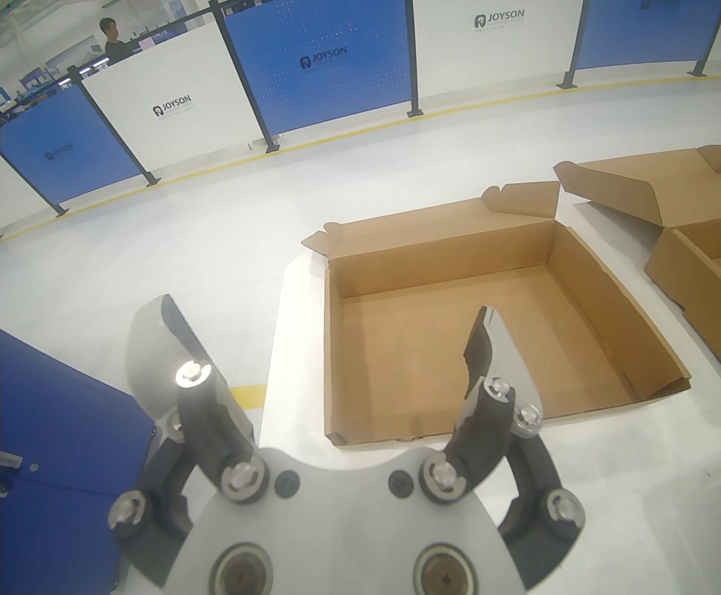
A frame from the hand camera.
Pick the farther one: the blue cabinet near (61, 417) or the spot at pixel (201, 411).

The blue cabinet near (61, 417)

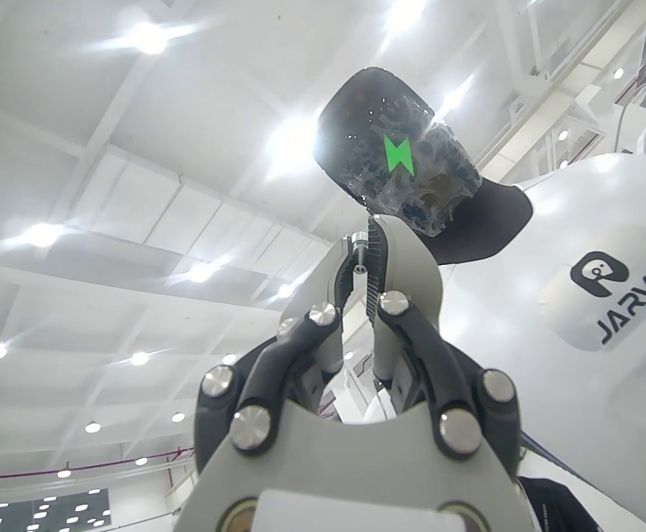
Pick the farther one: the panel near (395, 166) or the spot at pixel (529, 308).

The panel near (395, 166)

